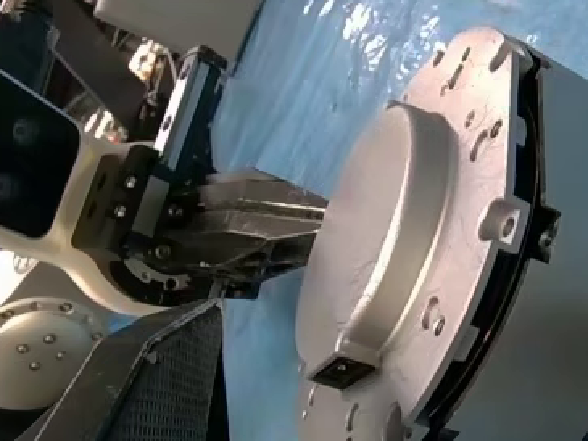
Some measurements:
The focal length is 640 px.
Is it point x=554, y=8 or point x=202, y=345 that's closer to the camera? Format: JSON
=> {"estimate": "point x=202, y=345"}
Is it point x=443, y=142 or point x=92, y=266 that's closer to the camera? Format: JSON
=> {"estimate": "point x=443, y=142"}
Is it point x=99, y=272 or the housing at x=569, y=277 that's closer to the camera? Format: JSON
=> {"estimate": "housing at x=569, y=277"}
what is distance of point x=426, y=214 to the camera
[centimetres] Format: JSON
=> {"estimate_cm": 10.0}
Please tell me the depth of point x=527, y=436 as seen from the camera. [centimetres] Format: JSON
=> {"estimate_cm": 9.5}
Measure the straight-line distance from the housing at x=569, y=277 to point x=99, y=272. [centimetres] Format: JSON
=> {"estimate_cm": 16.7}
